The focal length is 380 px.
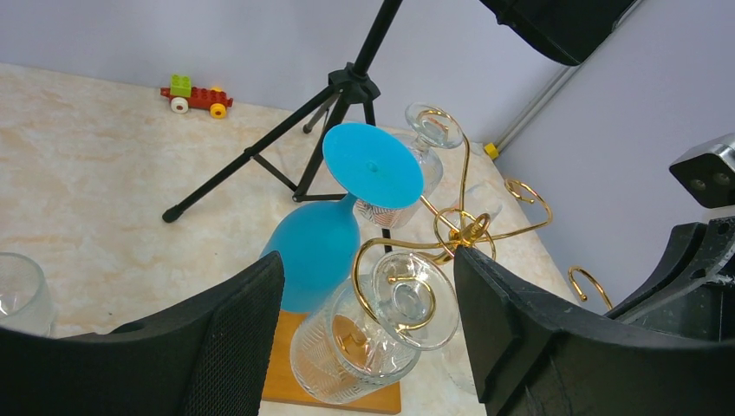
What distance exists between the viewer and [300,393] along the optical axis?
0.454 meters

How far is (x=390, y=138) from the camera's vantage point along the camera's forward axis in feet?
0.900

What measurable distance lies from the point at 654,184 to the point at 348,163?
2.640 ft

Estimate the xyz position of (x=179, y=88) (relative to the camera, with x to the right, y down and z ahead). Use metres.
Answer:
(-0.336, -0.207, 0.644)

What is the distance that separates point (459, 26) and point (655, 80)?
1.410 feet

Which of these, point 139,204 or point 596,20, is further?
point 139,204

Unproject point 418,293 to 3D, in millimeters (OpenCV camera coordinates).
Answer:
(24, 46, 202)

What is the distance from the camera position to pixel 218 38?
2.108 feet

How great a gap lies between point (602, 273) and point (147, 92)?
1.021 meters

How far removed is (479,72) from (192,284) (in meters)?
0.750

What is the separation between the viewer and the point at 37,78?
0.581m

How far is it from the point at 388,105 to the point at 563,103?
0.460 meters

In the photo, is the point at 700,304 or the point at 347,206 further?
the point at 347,206

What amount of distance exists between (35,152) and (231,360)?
0.611m

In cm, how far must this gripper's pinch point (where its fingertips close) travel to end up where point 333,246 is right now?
15.7

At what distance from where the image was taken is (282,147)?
2.383ft

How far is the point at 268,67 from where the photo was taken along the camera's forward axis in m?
0.710

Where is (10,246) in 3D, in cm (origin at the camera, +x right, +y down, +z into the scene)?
(-42.1, 4.5, 43.0)

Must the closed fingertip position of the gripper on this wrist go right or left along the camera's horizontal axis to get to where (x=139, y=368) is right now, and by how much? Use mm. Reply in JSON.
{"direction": "left", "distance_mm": 35}

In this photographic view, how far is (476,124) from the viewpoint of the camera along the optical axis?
102.4cm

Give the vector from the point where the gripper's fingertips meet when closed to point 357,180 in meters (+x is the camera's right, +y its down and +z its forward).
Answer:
(-0.010, -0.037, 0.088)

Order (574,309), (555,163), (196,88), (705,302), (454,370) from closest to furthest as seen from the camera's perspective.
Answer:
(574,309) → (705,302) → (454,370) → (196,88) → (555,163)

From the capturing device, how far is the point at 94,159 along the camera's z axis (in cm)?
54.0

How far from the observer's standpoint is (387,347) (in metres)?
0.213

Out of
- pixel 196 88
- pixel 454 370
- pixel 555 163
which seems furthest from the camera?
pixel 555 163

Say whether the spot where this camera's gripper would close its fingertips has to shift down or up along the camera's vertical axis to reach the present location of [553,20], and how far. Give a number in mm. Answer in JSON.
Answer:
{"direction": "up", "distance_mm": 159}

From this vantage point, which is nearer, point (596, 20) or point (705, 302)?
point (705, 302)
